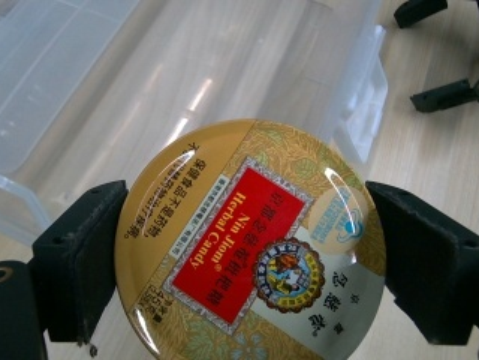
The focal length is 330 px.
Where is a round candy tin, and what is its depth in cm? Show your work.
Location: (252, 246)
Opposite edges: (117, 239), (382, 239)
Span in pixels = 382 - 117 = 265 px
Actual span ≈ 6.5 cm
Distance = focal length * actual span / span in pixels = 330 * 6.5 / 265 = 8.1 cm
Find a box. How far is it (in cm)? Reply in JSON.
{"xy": [53, 87], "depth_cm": 28.7}
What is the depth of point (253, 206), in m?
0.08
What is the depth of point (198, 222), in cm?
7.9
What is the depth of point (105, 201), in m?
0.08
